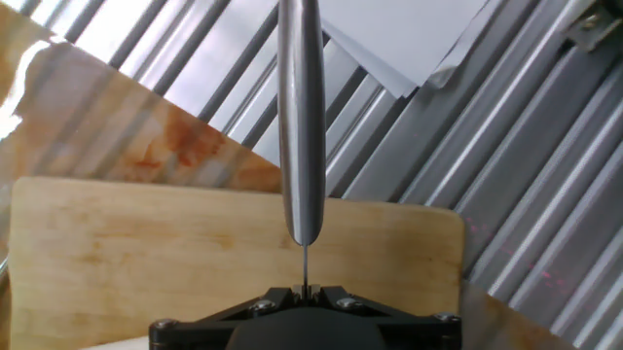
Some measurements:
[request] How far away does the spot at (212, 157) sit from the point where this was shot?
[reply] From the lens, the spot at (212, 157) is about 343 mm away.
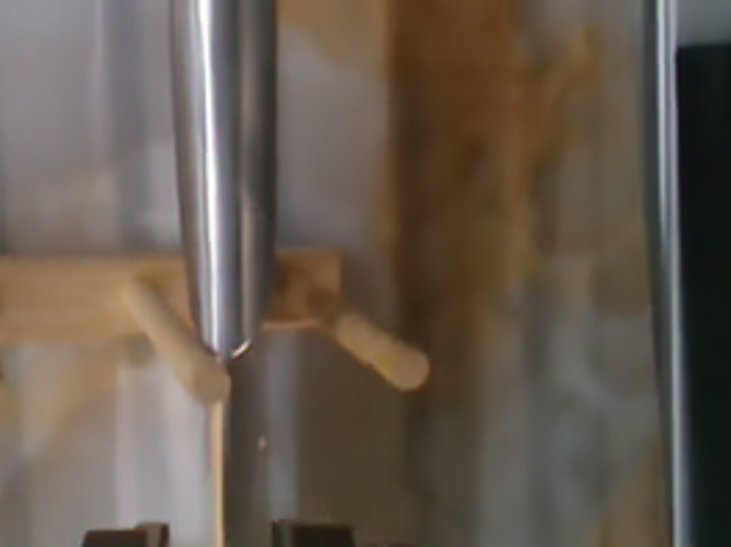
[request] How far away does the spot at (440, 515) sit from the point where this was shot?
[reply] From the lens, the spot at (440, 515) is about 389 mm away.
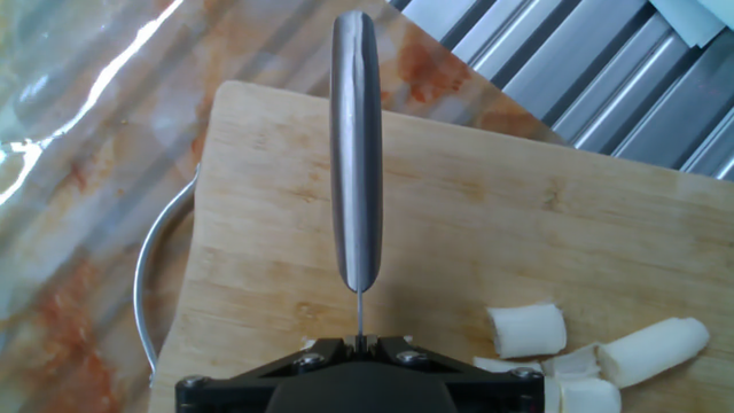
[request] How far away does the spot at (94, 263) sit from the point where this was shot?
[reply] From the lens, the spot at (94, 263) is about 315 mm away.
